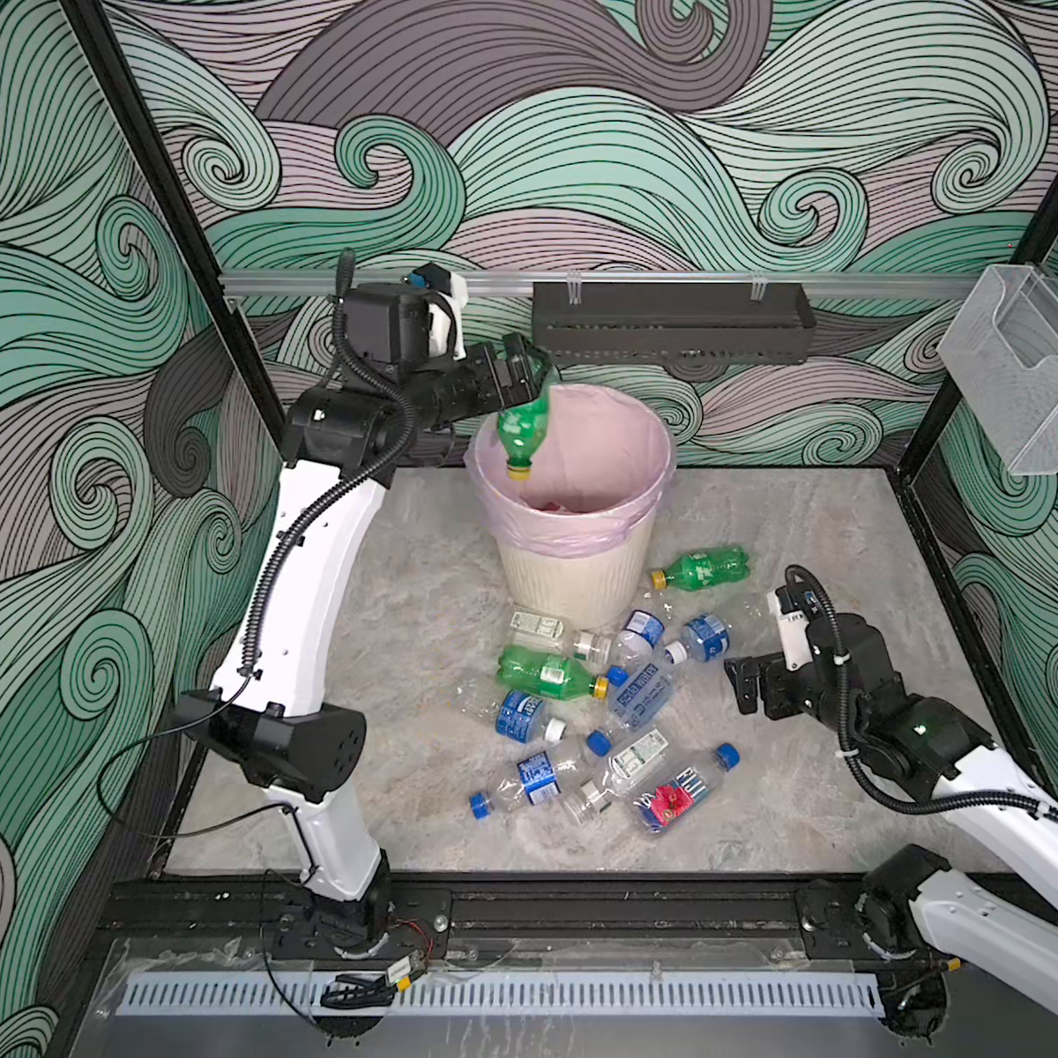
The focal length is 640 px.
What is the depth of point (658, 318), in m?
0.975
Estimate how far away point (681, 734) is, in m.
0.901
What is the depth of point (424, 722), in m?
0.920
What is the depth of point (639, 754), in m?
0.822
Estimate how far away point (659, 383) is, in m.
1.129
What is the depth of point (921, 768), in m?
0.532
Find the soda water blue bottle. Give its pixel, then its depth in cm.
(644, 694), 88.1 cm
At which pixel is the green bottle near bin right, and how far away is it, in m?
(726, 565), 1.027 m
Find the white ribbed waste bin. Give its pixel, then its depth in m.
(592, 588), 0.912 m
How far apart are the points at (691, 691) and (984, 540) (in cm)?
56.2
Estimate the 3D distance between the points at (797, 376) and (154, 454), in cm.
100.0
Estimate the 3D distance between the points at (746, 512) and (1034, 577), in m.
0.443
